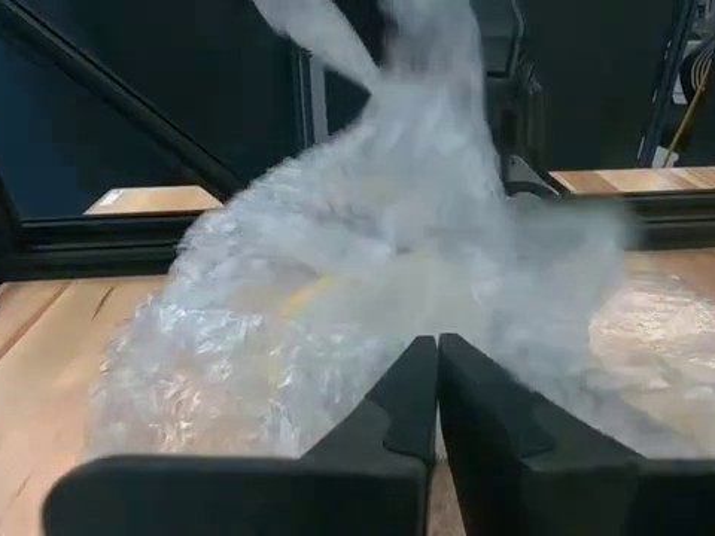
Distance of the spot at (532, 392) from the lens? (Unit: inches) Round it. I'd estimate 3 in.
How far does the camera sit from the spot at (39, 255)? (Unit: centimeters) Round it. Maybe 36 cm.
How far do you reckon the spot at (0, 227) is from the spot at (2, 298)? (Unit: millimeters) They're about 50 mm apart.
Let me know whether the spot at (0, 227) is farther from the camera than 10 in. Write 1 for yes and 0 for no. 1
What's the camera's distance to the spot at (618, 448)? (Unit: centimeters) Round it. Somewhere near 6 cm.
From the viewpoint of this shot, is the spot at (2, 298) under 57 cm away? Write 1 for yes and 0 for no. 1
